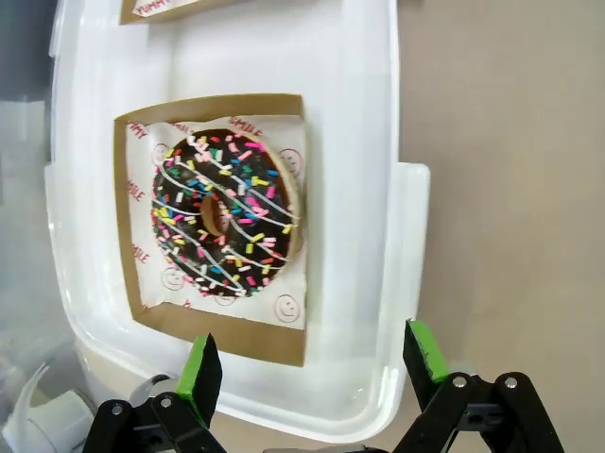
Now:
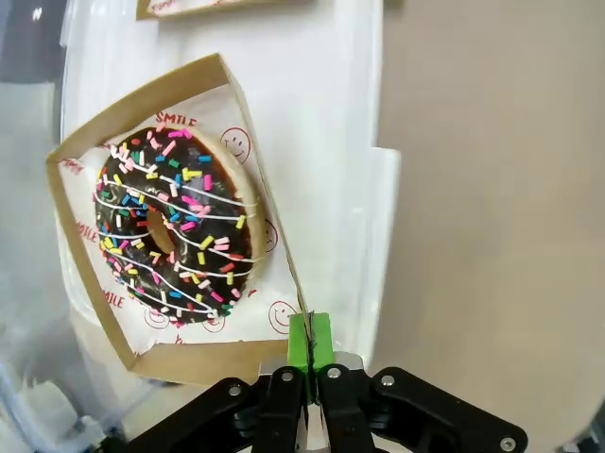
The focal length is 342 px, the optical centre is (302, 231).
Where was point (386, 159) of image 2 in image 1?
[415, 175]
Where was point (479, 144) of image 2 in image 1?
[523, 154]
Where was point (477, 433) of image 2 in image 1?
on the gripper
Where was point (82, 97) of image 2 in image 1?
[73, 111]
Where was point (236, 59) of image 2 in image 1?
[233, 61]
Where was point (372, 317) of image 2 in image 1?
[398, 362]
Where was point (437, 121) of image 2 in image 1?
[473, 126]
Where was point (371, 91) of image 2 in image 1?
[394, 91]
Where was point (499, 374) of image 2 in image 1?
hidden
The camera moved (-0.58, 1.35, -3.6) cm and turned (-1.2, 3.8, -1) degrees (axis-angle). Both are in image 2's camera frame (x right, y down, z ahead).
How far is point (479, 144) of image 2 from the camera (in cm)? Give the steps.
Same point in image 1: (523, 154)
Lens distortion: too large to triangulate
Estimated depth: about 19.4 cm
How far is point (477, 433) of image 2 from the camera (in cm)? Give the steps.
Same point in image 1: it moves with the camera, so can't triangulate
Estimated depth: about 7.1 cm
